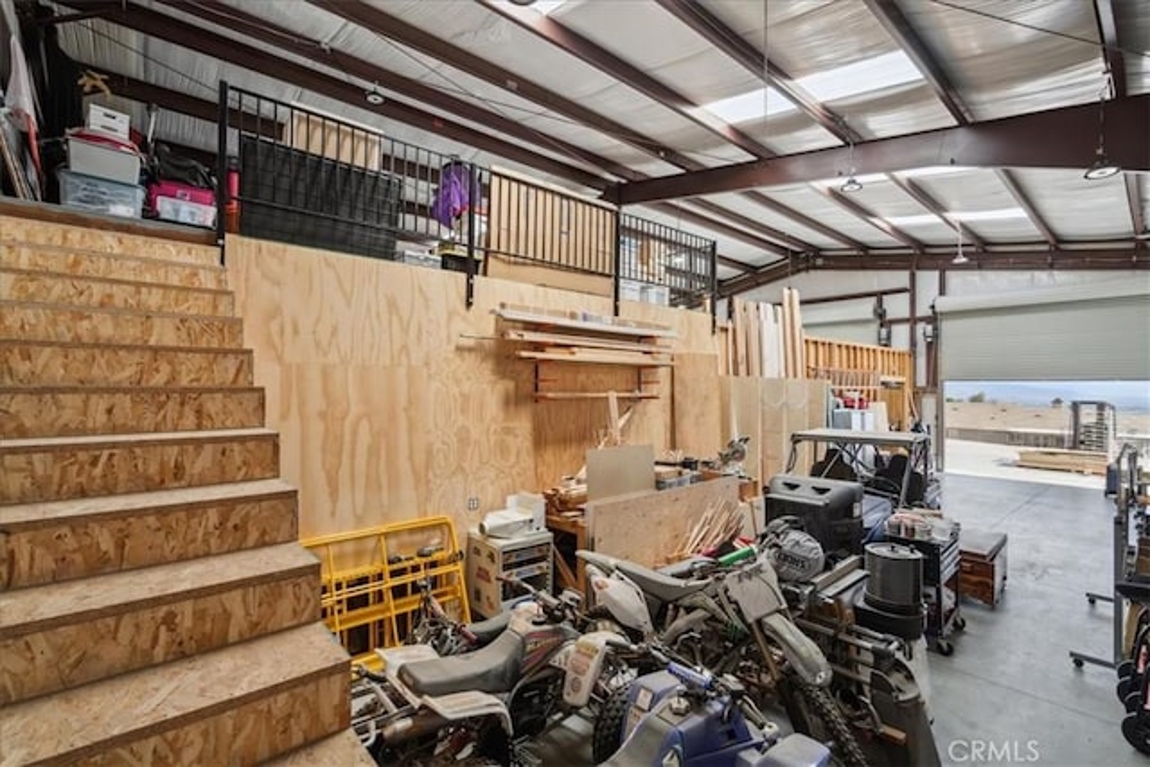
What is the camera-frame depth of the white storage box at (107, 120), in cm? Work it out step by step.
Opposite edges: (85, 116), (130, 129)
Real span parallel to the image plane ≈ 31.3 cm
Span in pixels = √((130 - 85)² + (129 - 116)²) = 47 px
Focal length ≈ 530 px
Distance = focal length · real span / span in pixels = 530 · 31.3 / 47 = 353.0 cm
